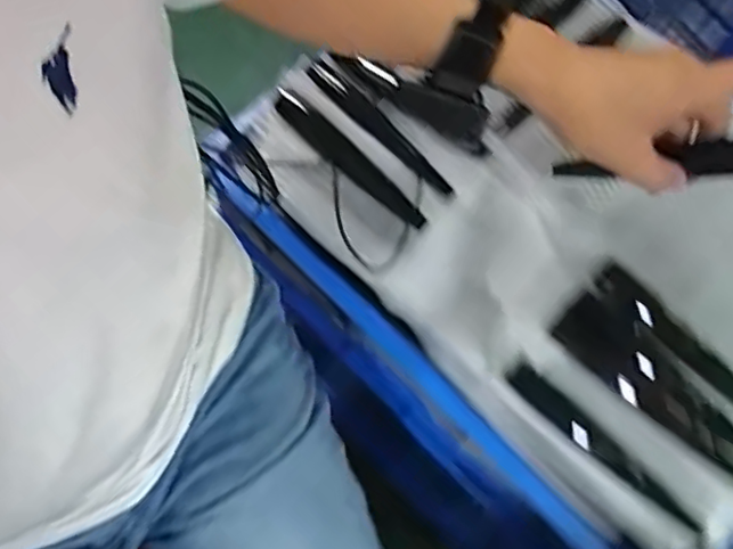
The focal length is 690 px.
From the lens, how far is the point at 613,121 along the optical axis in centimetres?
46.9

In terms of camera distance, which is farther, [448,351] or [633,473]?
[448,351]

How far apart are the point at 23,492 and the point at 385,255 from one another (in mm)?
325

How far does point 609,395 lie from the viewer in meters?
0.535

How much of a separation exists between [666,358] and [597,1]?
1.103 ft

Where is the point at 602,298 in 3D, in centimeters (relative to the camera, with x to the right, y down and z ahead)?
(19.1, 2.0, 56.2)

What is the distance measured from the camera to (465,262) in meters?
0.573

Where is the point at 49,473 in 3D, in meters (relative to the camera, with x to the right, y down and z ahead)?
(-0.174, 0.109, 0.373)

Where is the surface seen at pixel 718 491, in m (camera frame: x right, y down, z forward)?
(0.257, 0.159, 0.508)

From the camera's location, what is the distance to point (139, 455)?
47.6cm

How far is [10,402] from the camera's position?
0.312 metres

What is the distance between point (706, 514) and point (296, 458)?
303mm

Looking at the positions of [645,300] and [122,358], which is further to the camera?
[645,300]

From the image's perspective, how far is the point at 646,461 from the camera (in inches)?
20.55

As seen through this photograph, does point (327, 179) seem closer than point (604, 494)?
No

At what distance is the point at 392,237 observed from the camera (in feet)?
1.933

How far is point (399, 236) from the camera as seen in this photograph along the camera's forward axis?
58.9cm

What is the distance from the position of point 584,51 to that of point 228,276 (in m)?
0.310

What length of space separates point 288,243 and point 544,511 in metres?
0.333

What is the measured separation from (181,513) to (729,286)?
473mm

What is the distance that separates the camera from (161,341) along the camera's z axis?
382 mm

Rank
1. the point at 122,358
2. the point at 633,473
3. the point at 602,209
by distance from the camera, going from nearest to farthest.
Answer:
the point at 122,358, the point at 633,473, the point at 602,209

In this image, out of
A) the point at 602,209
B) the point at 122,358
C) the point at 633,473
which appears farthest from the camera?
the point at 602,209
